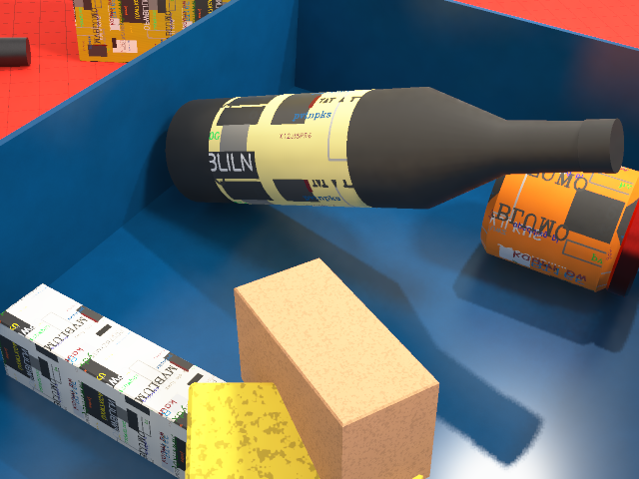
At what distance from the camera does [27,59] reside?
2.576 feet

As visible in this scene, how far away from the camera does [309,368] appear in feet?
1.172

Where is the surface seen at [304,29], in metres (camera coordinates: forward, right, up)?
(0.756, -0.014, 0.186)

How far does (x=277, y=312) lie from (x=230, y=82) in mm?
342

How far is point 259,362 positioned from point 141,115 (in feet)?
0.834

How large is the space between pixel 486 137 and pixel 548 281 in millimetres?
151

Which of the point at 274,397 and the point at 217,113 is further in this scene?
the point at 217,113

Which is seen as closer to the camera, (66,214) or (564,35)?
(66,214)

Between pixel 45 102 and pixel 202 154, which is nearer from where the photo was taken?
pixel 202 154

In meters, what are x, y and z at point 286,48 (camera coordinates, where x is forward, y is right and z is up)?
(0.752, -0.029, 0.168)

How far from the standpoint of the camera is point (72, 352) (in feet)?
1.490

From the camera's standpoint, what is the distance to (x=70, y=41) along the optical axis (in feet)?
2.767

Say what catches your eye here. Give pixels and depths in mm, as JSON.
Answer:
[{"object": "box", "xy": [337, 374], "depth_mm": 354}, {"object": "jar", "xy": [568, 227], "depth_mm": 545}]

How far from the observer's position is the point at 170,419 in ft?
1.390

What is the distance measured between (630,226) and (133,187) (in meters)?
0.338

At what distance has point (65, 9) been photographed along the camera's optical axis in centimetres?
90.0

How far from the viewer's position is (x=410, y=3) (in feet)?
2.275

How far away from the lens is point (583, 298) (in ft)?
1.918
